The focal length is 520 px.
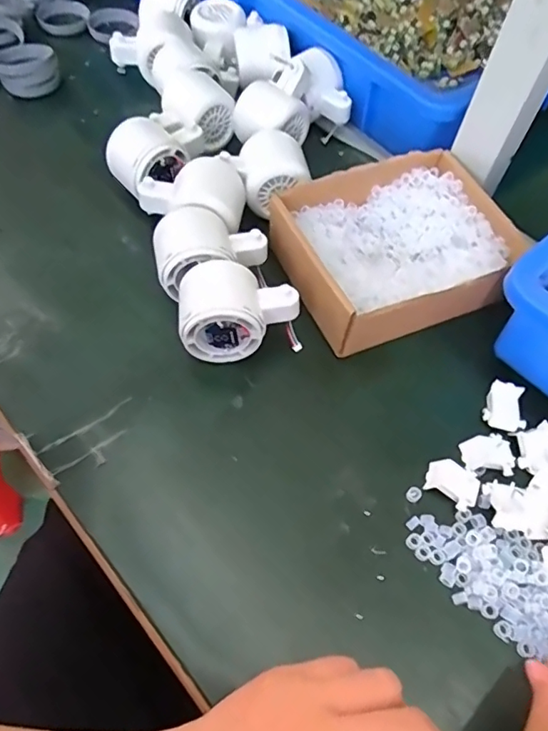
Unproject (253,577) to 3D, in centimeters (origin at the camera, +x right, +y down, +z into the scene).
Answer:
(-1.2, 12.7, 30.6)

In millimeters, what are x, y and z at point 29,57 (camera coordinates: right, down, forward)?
(-250, -314, 552)

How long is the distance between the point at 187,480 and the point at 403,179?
12.21 inches

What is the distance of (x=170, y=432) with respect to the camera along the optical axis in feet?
1.157

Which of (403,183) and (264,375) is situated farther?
(403,183)

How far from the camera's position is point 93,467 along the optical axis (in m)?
0.331

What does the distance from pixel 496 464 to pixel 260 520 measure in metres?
0.165

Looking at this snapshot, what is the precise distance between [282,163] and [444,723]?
0.418 m

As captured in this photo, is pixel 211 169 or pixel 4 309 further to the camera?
pixel 211 169

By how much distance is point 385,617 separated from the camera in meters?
0.297

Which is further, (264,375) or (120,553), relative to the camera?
(264,375)

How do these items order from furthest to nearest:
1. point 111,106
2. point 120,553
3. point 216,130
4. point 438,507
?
point 111,106 → point 216,130 → point 438,507 → point 120,553

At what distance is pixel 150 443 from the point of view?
13.65 inches

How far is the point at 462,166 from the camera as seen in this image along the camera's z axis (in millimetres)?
450

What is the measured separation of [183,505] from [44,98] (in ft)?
1.543

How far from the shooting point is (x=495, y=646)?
0.959 ft

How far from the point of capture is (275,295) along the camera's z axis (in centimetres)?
36.9

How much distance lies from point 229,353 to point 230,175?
0.525 feet

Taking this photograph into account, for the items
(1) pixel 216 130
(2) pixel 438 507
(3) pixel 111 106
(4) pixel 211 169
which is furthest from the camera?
(3) pixel 111 106

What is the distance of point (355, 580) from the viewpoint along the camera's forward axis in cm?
30.8

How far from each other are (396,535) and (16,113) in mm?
550

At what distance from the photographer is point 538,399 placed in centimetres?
37.3

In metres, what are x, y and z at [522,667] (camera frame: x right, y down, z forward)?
(0.140, 0.170, 0.284)
